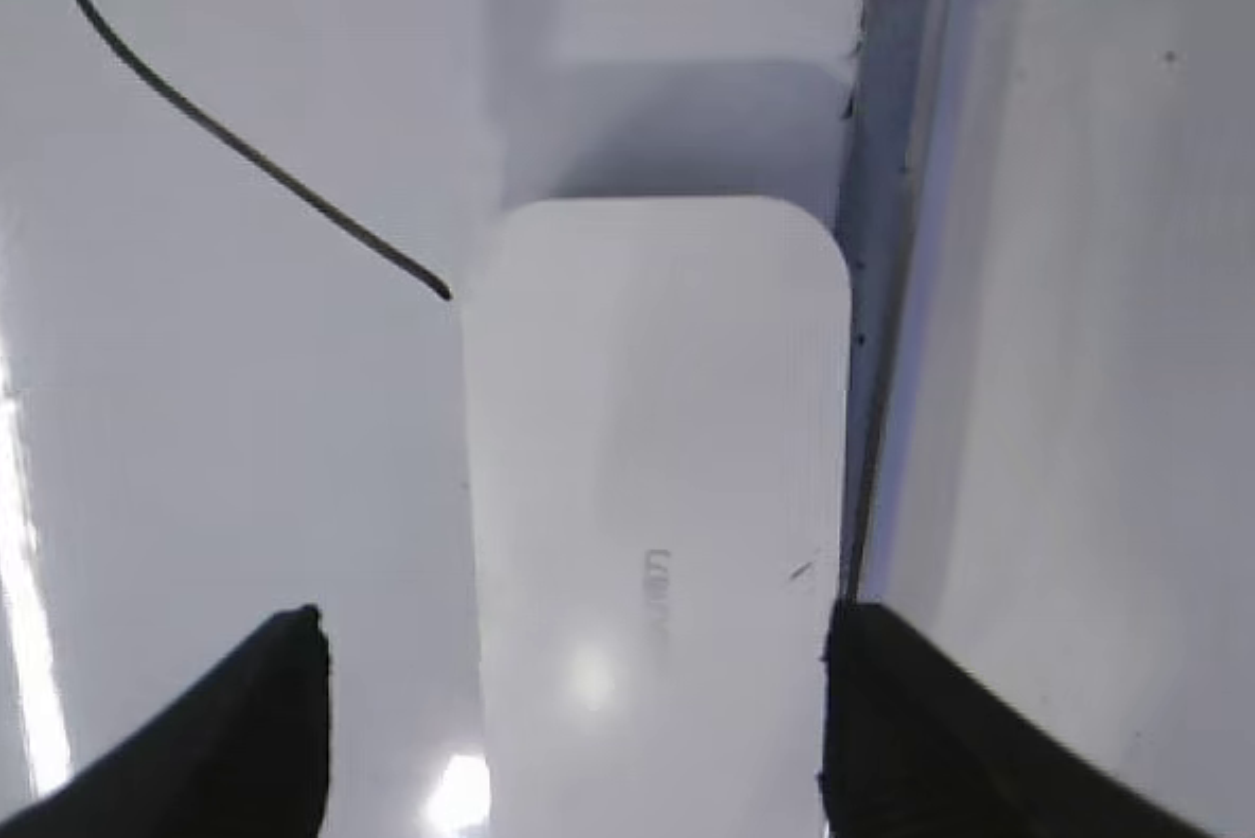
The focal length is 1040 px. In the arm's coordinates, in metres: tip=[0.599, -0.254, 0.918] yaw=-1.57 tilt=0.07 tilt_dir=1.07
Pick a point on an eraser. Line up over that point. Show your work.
Eraser: at (651, 539)
Where the gripper would land: (587, 469)
Gap right in the picture ≈ 0.011 m
Gap up in the picture ≈ -0.012 m
Picture right, in the arm's axes = (cos(yaw), sin(yaw)) = (cos(-1.57), sin(-1.57)) = (0.001, -1.000)
Picture up, in the arm's axes = (-sin(yaw), cos(yaw)) = (1.000, 0.001)
Move = gap right · picture right + gap up · picture up = 0.011 · (0.001, -1.000) + (-0.012) · (1.000, 0.001) = (-0.012, -0.011) m
New position = tip + move = (0.599, -0.254) + (-0.012, -0.011) = (0.587, -0.265) m
Length of the move = √((-0.012)² + (-0.011)²) = 0.016 m
Already lined up (within 0.02 m)? 0.016 < 0.02, so yes
